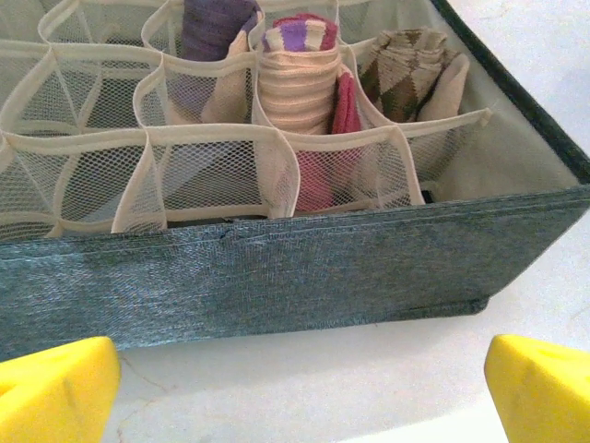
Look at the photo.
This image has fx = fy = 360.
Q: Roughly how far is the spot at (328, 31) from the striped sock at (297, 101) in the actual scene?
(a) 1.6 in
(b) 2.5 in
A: a
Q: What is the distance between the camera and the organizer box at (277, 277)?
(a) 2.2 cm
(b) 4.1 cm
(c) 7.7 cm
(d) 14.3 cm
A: d
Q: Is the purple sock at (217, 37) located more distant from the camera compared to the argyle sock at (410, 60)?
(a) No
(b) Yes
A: b
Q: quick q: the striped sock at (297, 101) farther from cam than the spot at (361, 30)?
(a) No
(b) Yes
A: a
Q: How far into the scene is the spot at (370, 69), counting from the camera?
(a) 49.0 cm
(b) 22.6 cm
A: b
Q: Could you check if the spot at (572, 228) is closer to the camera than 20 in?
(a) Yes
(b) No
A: a
